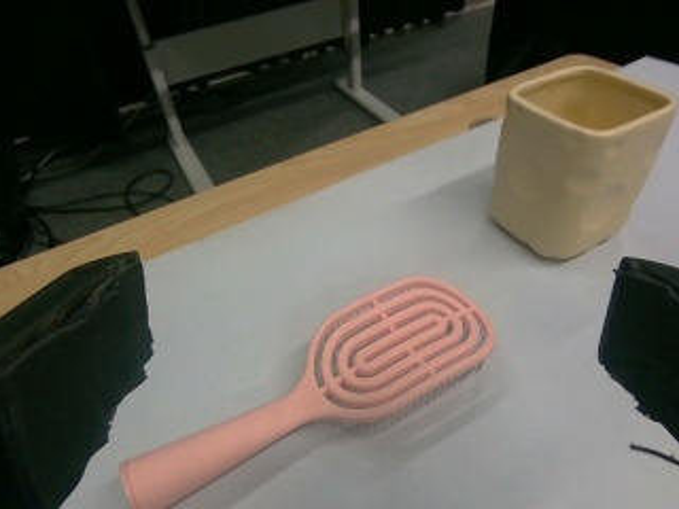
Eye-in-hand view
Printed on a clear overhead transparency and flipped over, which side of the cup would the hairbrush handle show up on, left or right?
Right.

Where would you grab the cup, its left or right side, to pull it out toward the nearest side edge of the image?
Right.

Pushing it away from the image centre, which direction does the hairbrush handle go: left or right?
Left.

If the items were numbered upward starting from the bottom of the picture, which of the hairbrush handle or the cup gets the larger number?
The cup.

